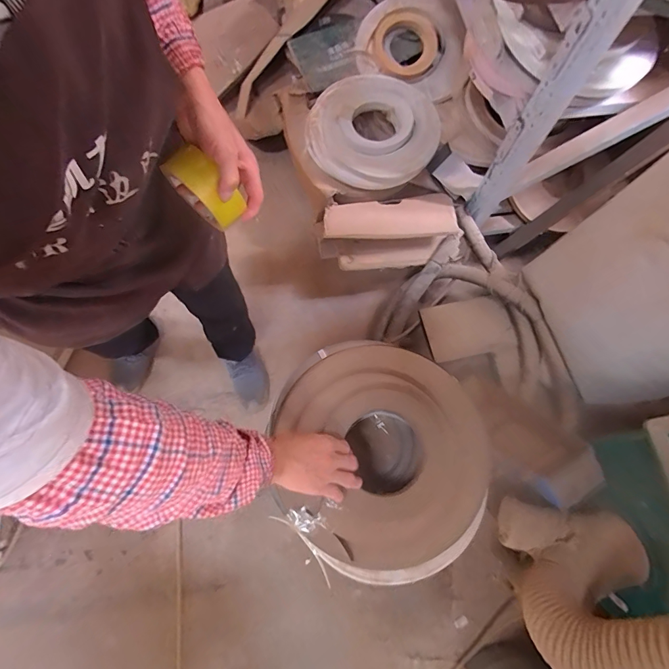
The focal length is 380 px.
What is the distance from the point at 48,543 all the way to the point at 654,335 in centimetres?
146.2

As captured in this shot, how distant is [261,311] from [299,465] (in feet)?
2.580

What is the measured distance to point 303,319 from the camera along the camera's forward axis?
1.258 metres

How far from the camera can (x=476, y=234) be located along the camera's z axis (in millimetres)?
1110

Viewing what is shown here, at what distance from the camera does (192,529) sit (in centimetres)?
102.7

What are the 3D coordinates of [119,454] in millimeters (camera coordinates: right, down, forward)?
(-160, 89, 283)

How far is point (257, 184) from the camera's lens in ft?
1.592

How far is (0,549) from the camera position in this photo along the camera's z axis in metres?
0.988

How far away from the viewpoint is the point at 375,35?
1.111m

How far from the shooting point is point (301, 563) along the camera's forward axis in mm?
1029

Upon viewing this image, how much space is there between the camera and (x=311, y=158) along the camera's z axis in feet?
3.499

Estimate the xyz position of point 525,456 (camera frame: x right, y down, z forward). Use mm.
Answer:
(444, 283, 881)

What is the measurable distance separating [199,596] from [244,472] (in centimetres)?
81.2

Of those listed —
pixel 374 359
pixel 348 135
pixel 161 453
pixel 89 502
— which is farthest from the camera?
pixel 348 135

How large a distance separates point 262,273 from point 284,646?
108.1 centimetres

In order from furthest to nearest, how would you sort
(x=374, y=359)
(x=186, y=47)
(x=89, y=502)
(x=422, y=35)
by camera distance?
(x=422, y=35), (x=374, y=359), (x=186, y=47), (x=89, y=502)

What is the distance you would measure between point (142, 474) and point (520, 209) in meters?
1.249

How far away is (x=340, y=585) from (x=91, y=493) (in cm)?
98.4

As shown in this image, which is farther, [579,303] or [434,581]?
[434,581]

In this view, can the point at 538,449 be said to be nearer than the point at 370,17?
Yes

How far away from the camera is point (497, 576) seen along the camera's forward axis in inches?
39.68

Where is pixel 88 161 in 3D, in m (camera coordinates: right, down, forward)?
(-0.184, -0.129, 0.283)
